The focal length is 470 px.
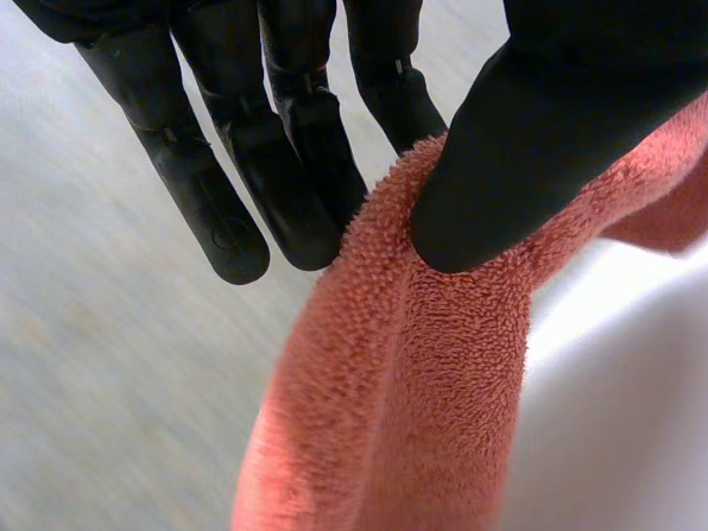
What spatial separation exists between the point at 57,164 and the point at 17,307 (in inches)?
7.20

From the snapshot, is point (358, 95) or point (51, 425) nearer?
point (51, 425)

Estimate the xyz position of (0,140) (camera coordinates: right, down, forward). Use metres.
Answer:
(-0.438, -0.155, 0.586)

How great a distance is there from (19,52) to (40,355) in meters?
0.389

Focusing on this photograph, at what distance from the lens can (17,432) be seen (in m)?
0.531

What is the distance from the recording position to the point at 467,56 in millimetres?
751

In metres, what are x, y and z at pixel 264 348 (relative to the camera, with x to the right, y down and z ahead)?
(-0.116, 0.108, 0.604)

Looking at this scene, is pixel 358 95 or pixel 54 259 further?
pixel 358 95

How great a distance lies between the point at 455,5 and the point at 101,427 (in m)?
0.803

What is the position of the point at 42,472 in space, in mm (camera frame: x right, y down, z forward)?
(-354, 235, 529)

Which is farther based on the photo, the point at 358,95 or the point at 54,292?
the point at 358,95

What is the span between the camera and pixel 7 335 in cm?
54.8

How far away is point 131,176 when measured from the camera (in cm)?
61.0

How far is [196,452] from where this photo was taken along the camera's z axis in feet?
1.854

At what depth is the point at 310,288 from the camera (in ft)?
2.071

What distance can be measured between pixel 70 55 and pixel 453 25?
562mm

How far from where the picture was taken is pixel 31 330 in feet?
1.815

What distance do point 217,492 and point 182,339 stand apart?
192 millimetres

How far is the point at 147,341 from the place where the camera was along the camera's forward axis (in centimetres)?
57.7

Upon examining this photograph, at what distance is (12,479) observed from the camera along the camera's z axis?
52.2cm

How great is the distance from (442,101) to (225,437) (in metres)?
0.575
